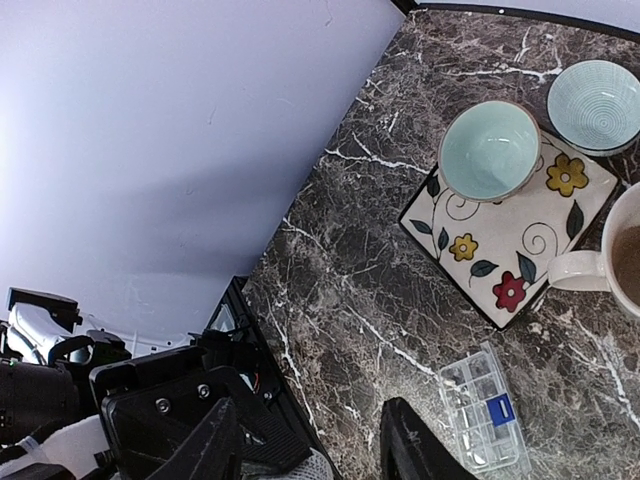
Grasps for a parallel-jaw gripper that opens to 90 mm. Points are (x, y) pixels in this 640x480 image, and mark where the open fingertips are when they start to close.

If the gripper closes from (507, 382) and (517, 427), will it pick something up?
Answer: Yes

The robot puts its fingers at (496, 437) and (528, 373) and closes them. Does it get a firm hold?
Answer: Yes

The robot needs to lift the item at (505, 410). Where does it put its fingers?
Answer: [[491, 381], [522, 437]]

